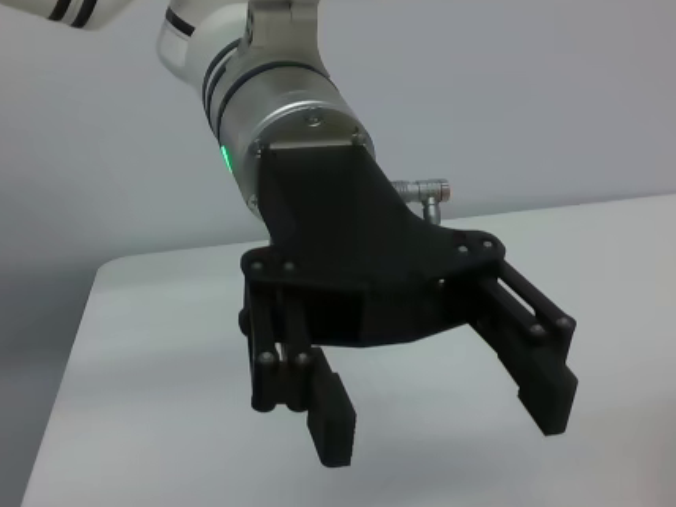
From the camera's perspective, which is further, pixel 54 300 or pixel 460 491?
pixel 54 300

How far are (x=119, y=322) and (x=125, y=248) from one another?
0.16 m

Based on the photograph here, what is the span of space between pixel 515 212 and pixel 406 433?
0.38 m

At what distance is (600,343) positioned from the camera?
0.62 metres

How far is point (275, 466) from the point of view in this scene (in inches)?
20.27

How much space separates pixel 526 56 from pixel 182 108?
0.986ft

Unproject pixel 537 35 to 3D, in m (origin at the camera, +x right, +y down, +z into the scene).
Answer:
(0.171, -0.187, 0.826)

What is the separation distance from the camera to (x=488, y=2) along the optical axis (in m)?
0.81

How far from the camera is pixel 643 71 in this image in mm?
847

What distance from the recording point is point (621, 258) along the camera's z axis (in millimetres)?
750

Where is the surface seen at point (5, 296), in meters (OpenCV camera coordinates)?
(-0.298, 0.038, 0.854)

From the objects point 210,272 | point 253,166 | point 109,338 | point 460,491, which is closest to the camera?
point 253,166

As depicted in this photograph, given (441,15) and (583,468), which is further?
(441,15)

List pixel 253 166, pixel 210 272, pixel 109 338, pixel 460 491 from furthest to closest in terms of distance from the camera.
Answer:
pixel 210 272 → pixel 109 338 → pixel 460 491 → pixel 253 166

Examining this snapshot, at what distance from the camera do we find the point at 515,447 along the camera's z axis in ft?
1.69

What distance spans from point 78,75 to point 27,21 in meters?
0.06

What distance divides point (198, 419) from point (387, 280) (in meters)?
0.27

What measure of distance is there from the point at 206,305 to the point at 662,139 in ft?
1.45

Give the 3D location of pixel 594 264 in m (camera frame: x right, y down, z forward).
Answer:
(0.197, 0.008, 0.743)

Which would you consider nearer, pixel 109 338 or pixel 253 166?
pixel 253 166

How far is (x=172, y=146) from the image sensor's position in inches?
32.48

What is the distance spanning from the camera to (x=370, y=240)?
1.133 ft

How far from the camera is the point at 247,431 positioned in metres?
0.55
